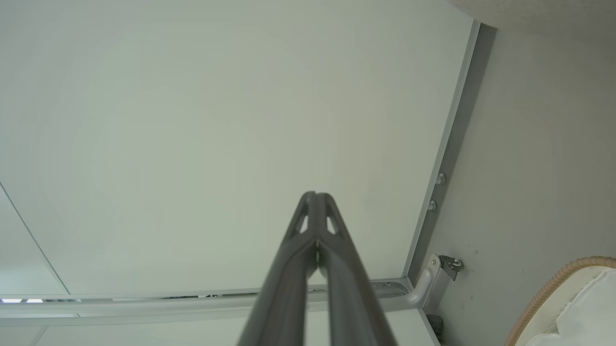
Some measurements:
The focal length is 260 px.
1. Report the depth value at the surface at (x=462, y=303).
Roughly 0.714 metres from the viewpoint.
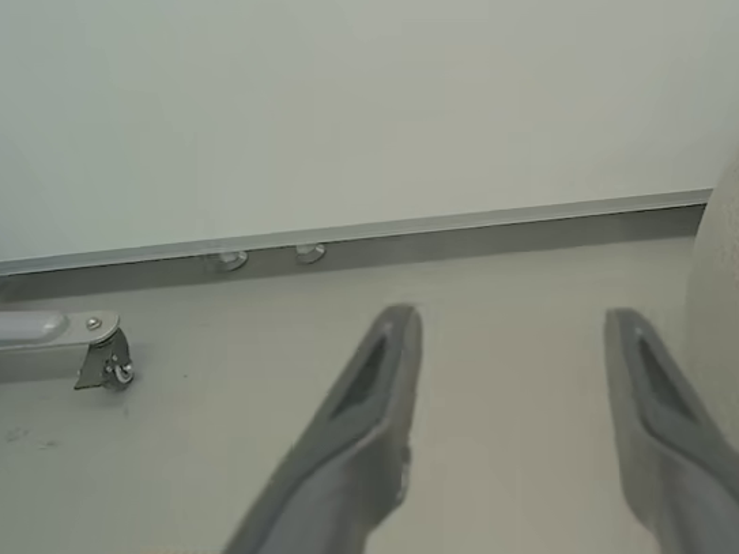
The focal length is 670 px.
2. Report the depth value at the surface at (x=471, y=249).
Roughly 0.816 metres from the viewpoint.
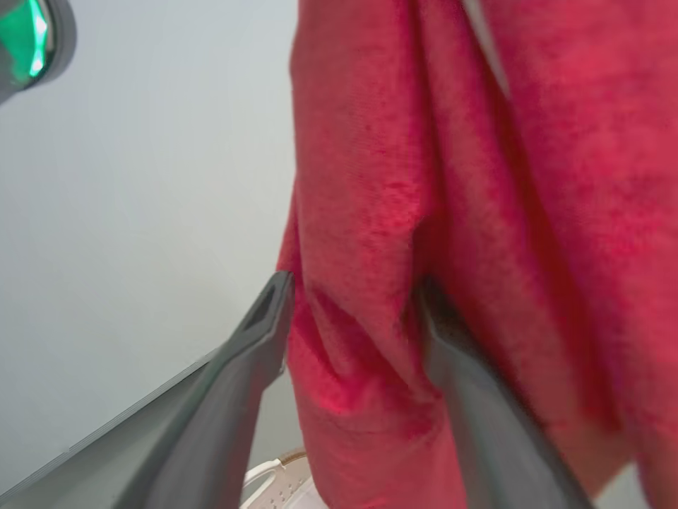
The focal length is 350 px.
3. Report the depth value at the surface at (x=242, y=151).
Roughly 0.546 metres from the viewpoint.
